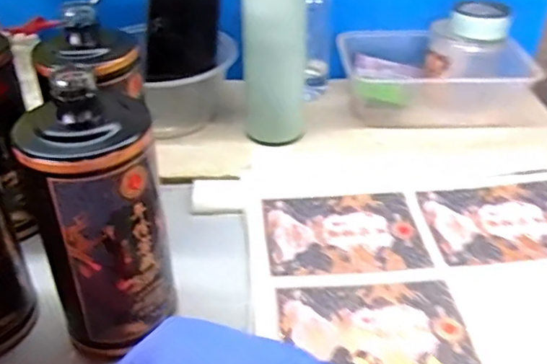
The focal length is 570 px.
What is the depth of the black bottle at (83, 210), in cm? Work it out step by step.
Edge pixels: (70, 66), (115, 357)
True span ≈ 19.1 cm
Span in the image = √((115 - 70)² + (357 - 66)²) = 294 px
Depth = focal length · true span / span in the image = 570 · 19.1 / 294 = 37.0 cm
